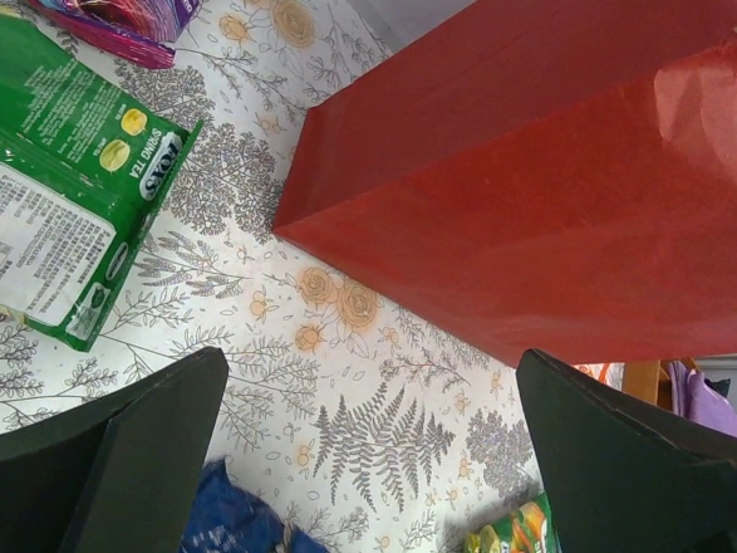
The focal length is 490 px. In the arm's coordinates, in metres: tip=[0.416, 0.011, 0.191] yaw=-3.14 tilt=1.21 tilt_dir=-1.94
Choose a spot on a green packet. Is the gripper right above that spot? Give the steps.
Green packet: pixel (79, 164)
Where the gripper would land: (154, 367)
Gap right in the image ≈ -0.054 m
Gap up in the image ≈ 0.096 m
Image right, in the arm's axes = (cos(yaw), sin(yaw)) = (cos(-3.14), sin(-3.14)) = (-1.000, -0.002)
Image up, in the arm's axes = (-sin(yaw), cos(yaw)) = (0.002, -1.000)
Move = gap right × image right + gap up × image up = -0.054 × (-1.000, -0.002) + 0.096 × (0.002, -1.000) = (0.054, -0.096) m
Goal = tip + move = (0.416, 0.011) + (0.054, -0.096) = (0.470, -0.085) m
Length of the move = √(0.054² + (-0.096)²) = 0.110 m
Lined up (within 0.02 m)? 0.110 ≥ 0.02, so no
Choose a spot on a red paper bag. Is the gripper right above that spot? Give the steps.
Red paper bag: pixel (553, 176)
Where the gripper would land: (154, 367)
Gap right in the image ≈ 0.087 m
Gap up in the image ≈ 0.079 m
Image right, in the arm's axes = (cos(yaw), sin(yaw)) = (cos(-3.14), sin(-3.14)) = (-1.000, -0.002)
Image up, in the arm's axes = (-sin(yaw), cos(yaw)) = (0.002, -1.000)
Move = gap right × image right + gap up × image up = 0.087 × (-1.000, -0.002) + 0.079 × (0.002, -1.000) = (-0.087, -0.079) m
Goal = tip + move = (0.416, 0.011) + (-0.087, -0.079) = (0.329, -0.068) m
Length of the move = √((-0.087)² + (-0.079)²) = 0.118 m
Lined up (within 0.02 m)? 0.118 ≥ 0.02, so no
